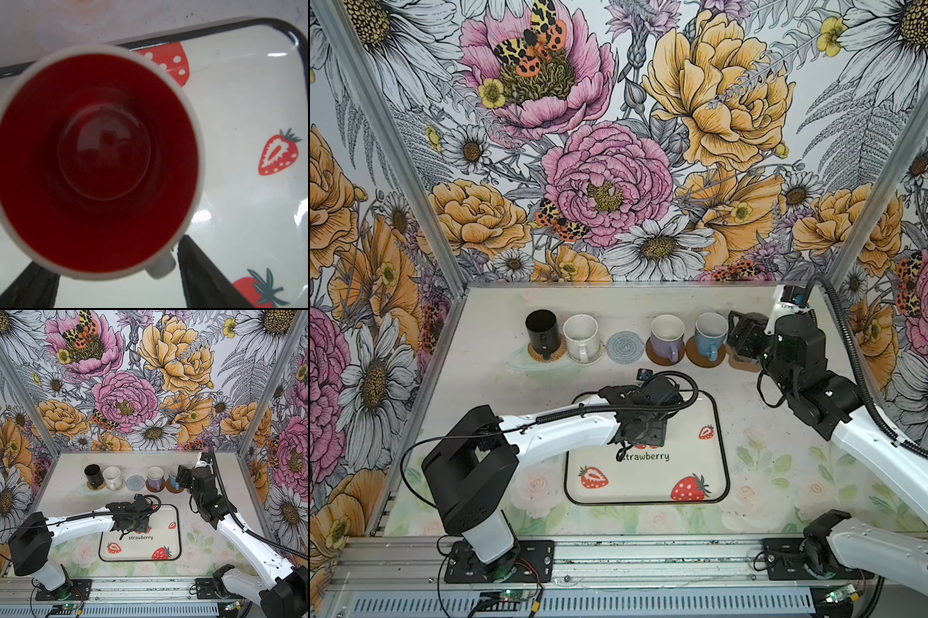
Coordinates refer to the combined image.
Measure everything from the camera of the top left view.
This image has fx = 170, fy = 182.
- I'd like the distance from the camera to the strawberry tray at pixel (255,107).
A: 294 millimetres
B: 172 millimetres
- B
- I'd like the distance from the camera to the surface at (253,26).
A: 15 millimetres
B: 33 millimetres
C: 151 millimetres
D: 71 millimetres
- C
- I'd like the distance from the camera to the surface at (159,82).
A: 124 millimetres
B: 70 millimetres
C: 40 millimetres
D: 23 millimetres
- B
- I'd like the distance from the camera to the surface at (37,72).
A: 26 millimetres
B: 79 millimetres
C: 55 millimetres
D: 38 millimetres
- C
